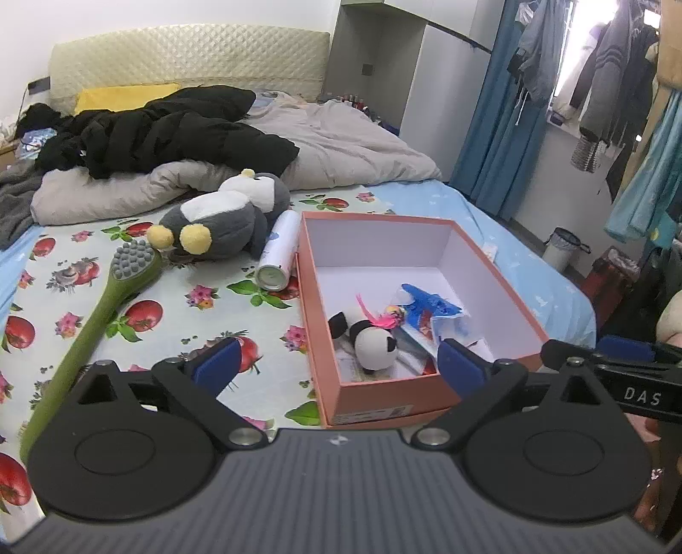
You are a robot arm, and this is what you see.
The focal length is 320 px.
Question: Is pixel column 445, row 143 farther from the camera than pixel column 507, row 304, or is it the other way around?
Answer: pixel column 445, row 143

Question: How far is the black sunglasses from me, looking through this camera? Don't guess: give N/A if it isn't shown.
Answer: N/A

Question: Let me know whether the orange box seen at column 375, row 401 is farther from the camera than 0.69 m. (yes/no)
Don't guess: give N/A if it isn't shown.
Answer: no

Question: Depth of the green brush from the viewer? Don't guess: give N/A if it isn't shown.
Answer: approx. 0.41 m

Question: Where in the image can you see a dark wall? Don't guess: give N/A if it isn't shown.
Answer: N/A

